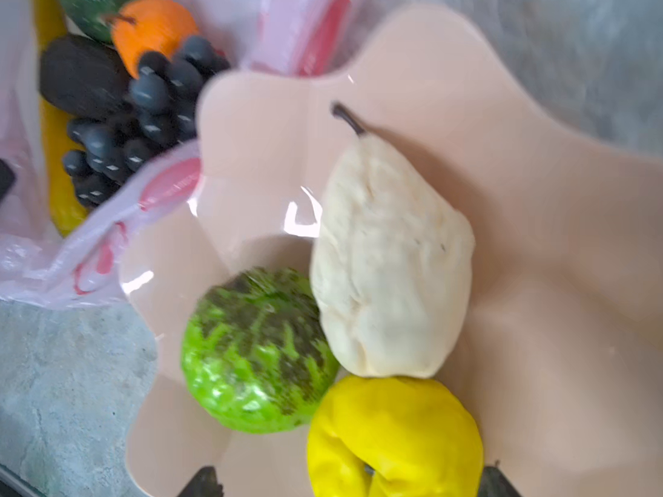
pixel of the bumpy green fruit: (257, 352)
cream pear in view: Yes.
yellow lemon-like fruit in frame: Yes.
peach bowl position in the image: (603, 244)
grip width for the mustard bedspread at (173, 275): Not in the image.
